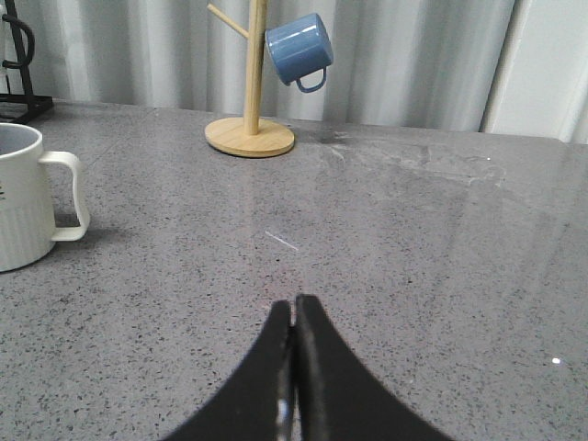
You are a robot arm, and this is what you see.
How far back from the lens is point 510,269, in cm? 39.9 centimeters
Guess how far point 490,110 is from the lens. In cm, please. 75.0 centimeters
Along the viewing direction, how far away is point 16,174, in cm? 31.6 centimeters
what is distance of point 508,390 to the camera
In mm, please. 281 millimeters
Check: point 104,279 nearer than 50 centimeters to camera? yes
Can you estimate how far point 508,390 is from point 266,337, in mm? 248 millimeters
